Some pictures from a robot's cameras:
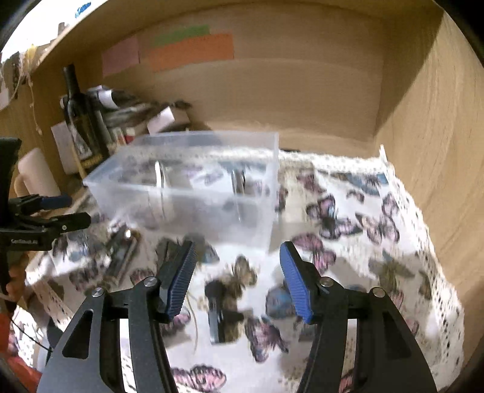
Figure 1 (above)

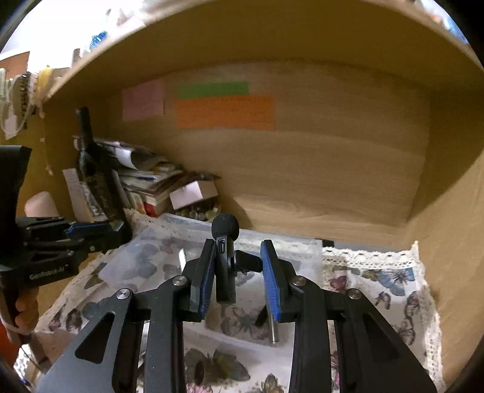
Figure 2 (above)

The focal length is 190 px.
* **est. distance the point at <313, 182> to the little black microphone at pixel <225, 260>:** 27.8 centimeters.
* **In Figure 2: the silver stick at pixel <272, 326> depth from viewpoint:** 18.8 centimeters.
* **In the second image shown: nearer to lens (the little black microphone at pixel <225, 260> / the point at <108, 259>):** The little black microphone at pixel <225, 260>.
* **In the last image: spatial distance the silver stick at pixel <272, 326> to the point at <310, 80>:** 36.6 centimeters.
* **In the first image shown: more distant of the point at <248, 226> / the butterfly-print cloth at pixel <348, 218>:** The butterfly-print cloth at pixel <348, 218>.
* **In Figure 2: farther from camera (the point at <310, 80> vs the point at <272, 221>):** The point at <272, 221>.
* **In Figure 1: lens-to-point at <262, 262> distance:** 18.6 centimeters.
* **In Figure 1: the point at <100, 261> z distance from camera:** 18.5 centimeters.
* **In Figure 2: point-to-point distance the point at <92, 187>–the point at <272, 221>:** 36.9 centimeters.
